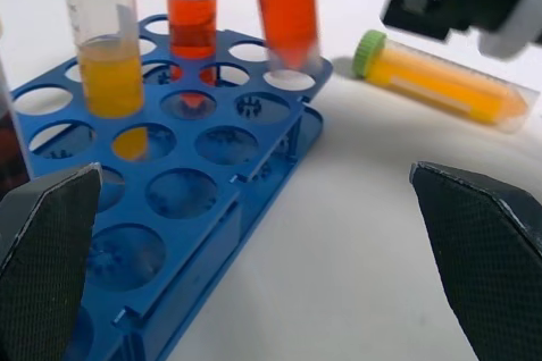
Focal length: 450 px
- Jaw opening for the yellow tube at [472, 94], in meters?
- About 0.032 meters.
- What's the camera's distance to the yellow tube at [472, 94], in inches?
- About 11.6 inches.
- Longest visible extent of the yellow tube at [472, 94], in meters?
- About 0.115 meters.
